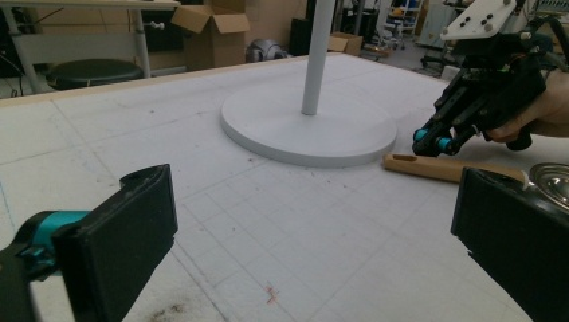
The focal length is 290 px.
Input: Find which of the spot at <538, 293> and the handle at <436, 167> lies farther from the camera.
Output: The handle at <436, 167>, by depth.
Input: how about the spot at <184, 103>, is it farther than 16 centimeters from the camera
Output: yes
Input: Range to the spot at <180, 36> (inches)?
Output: Its depth is about 93.6 inches.
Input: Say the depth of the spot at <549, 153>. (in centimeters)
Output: About 35.5 centimeters.
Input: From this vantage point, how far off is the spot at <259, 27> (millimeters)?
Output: 2818 millimeters or so.
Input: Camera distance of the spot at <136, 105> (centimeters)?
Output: That's 36.6 centimeters.
